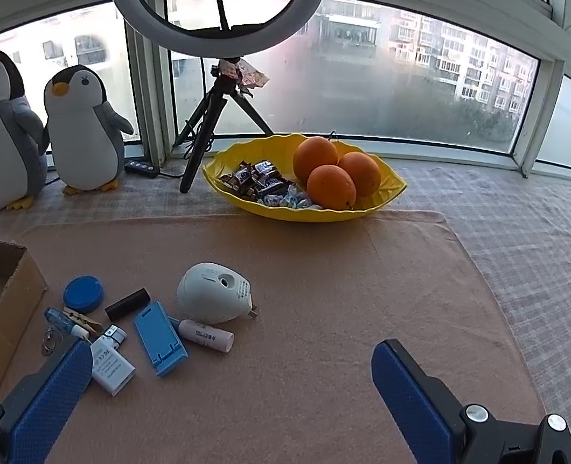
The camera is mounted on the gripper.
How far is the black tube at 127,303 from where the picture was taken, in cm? 32.6 centimeters or so.
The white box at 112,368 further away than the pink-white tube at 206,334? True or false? false
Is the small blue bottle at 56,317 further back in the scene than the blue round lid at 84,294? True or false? false
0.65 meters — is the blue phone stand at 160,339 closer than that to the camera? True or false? true
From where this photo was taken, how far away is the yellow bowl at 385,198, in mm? The depth is 490 millimeters.
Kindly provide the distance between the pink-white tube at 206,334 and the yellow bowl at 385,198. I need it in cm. Just about 33.0 centimeters.
